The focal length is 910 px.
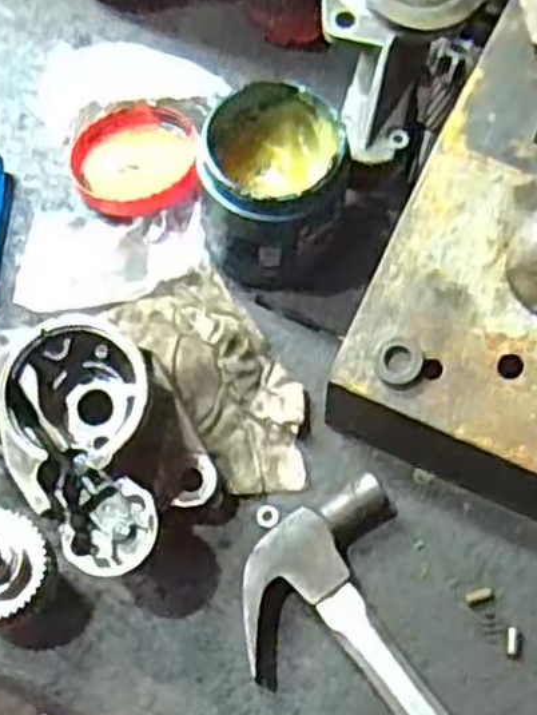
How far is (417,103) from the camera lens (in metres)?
0.618

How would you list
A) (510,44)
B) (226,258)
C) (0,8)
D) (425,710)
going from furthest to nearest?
(0,8)
(226,258)
(510,44)
(425,710)

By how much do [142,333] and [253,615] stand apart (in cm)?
19.9

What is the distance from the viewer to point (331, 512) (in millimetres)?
534

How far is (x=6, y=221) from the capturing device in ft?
2.104

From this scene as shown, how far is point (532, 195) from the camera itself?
1.674 feet

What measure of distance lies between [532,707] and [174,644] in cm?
21.3

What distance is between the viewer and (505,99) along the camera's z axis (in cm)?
53.7

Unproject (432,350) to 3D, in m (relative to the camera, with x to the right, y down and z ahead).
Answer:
(0.091, -0.003, 0.509)

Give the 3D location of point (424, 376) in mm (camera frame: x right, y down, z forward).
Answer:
(86, 11, 503)

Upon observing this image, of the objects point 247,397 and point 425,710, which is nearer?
point 425,710

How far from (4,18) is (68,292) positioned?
9.76 inches

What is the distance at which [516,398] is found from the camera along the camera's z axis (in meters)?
0.500

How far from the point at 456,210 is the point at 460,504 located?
0.585 ft

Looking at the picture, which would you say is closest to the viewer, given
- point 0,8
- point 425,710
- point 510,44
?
point 425,710

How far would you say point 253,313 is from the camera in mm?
610

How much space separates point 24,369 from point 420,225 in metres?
0.235

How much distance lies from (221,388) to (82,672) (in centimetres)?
19.3

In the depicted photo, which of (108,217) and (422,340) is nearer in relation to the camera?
(422,340)

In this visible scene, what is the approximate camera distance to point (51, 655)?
0.535 metres

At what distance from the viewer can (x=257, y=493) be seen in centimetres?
56.5

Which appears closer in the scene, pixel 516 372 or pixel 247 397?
pixel 516 372

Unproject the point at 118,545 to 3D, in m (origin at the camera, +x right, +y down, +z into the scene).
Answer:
(-0.084, 0.106, 0.503)
